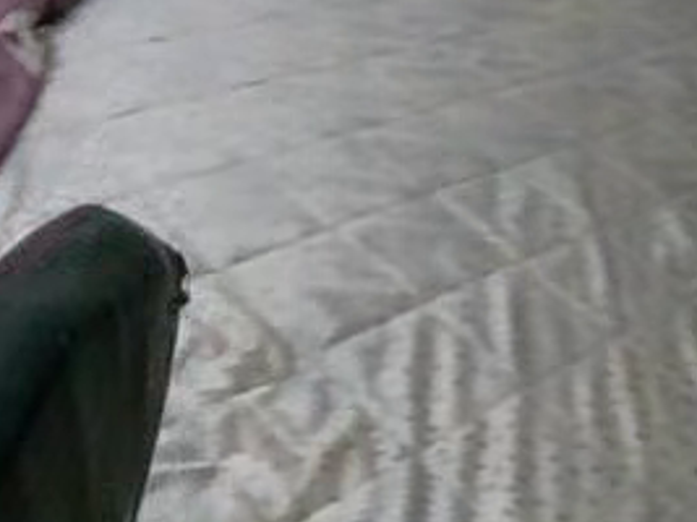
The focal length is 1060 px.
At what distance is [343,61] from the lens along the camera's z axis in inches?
38.19

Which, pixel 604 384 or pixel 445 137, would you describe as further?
pixel 445 137

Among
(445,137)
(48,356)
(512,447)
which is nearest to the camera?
(48,356)

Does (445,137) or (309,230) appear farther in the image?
(445,137)

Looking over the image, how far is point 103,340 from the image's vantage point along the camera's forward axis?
0.081m

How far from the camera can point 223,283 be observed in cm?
71.5

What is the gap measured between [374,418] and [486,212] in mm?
242

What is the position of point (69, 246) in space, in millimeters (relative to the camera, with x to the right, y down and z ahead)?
(-22, -1, 87)

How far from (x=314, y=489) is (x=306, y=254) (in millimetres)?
201

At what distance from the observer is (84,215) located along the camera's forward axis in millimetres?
94

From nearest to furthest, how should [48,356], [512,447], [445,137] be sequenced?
[48,356], [512,447], [445,137]

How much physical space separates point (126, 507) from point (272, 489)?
0.513 m

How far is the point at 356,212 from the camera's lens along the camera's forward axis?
79.7 centimetres

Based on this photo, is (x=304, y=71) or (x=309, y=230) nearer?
(x=309, y=230)

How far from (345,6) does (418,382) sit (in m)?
0.507

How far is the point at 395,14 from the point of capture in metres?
1.065

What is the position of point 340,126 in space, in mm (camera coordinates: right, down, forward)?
(-6, -111, 887)

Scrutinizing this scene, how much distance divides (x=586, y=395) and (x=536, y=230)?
0.559 feet

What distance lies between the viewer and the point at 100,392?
8.1 cm

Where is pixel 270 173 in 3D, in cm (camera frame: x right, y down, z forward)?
(-5.9, -6.7, 81.7)

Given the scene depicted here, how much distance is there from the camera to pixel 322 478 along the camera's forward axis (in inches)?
23.73

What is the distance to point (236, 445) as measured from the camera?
612 millimetres

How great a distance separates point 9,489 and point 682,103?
3.379 feet
